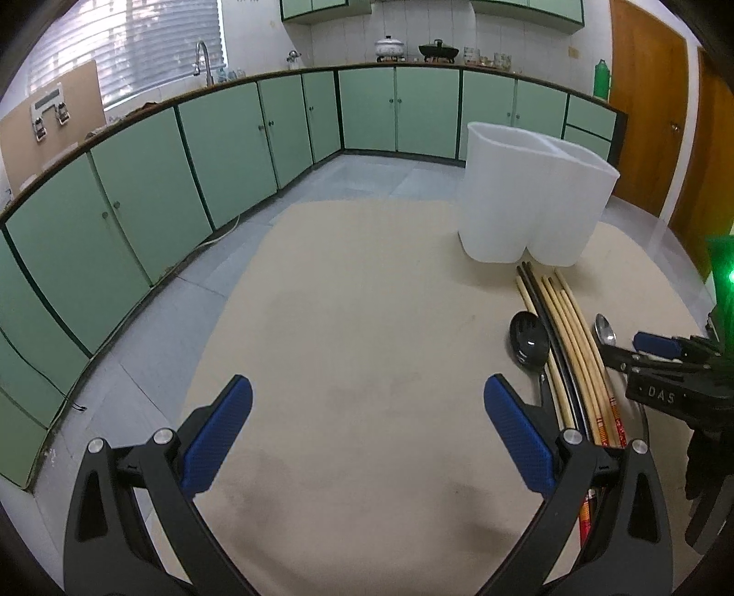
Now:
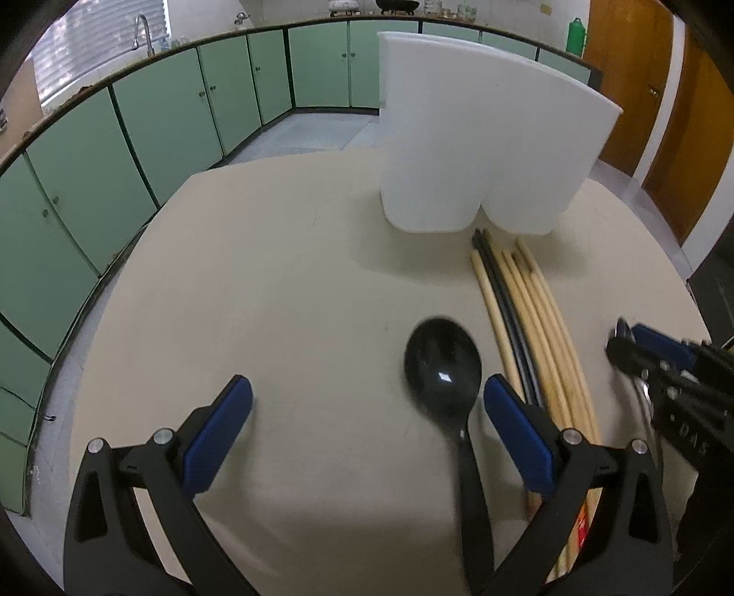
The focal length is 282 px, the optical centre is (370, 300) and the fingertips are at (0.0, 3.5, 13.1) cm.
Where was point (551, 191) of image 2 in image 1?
[573, 237]
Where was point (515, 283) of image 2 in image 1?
[551, 295]
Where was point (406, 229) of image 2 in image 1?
[481, 260]
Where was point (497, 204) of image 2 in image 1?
[537, 246]
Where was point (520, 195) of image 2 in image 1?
[554, 240]
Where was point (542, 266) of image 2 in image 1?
[568, 286]
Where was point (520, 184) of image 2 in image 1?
[554, 232]
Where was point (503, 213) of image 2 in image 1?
[540, 252]
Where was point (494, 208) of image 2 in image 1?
[535, 249]
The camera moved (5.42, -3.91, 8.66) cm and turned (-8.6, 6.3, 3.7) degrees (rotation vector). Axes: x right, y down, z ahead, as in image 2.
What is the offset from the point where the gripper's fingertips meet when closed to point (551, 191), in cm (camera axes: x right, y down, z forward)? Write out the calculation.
Match in image 1: (573, 237)
Lens distortion: too large to triangulate
Depth ≈ 14.5 cm
Right of the camera ≈ 11.7 cm
Down from the camera ≈ -7.0 cm
Offset = (right, down, depth) - fingertips = (11.7, -7.0, 14.5) - (0.0, 3.5, 13.1) = (11.7, -10.5, 1.4) cm
Between the fingers? no
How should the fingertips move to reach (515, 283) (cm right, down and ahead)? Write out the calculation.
Match in image 1: (551, 295)
Lens distortion: large, but it has little effect on this depth
Corrected for the turn = (551, 295) rotated by (8.6, -6.3, -3.7) degrees = (510, 244)
Shift in y = 244 - 283 = -39 px
Pixels from centre = 244 - 300 = -56 px
Depth = (focal length × move down - pixels from centre × move ahead) / shift = (282 × (-3.91) - (-56) × 8.66) / (-39) = (-1102.62 - (-484.96)) / (-39) = -617.66 / (-39) = 15.8 cm
Right of the camera ≈ 9.0 cm
Down from the camera ≈ -1.1 cm
Offset = (right, down, depth) - fingertips = (9.0, -1.1, 15.8) - (0.0, 3.5, 13.1) = (9.0, -4.6, 2.7) cm
Between the fingers? no
